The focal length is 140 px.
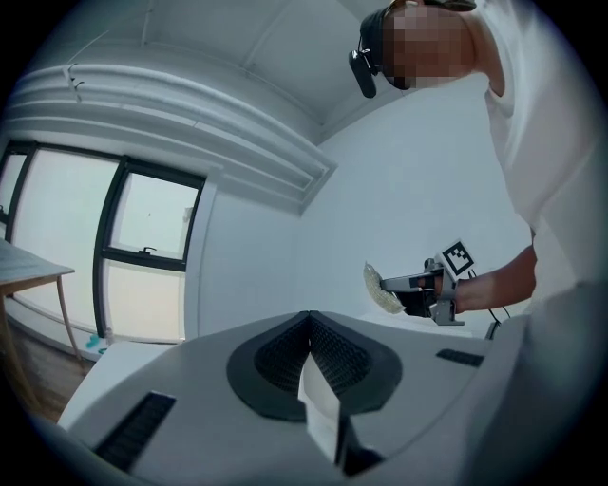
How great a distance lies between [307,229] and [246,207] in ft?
2.218

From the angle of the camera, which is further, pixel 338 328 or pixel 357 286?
pixel 357 286

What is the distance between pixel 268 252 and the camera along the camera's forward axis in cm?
142.3

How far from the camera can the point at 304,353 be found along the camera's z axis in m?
0.092

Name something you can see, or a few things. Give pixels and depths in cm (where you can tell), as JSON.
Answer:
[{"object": "window", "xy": [143, 261]}, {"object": "pale scrubber", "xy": [377, 284], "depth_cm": 26.5}]

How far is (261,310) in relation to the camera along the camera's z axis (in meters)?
1.318

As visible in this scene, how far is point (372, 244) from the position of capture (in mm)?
976

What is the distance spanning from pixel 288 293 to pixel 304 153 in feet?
4.757

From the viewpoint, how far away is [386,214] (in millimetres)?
934

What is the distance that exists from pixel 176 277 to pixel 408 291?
163.6 cm

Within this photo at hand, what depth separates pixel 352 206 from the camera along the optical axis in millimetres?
1166

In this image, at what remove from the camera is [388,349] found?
0.173ft

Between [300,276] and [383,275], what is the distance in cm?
86.7

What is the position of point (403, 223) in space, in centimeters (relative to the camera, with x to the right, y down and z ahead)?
(62.6, -11.3, 82.9)

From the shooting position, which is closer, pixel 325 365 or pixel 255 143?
pixel 325 365

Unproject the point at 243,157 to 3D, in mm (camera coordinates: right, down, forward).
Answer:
(-633, -839, 1245)

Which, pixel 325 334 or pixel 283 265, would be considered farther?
pixel 283 265

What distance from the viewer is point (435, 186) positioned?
26.91 inches
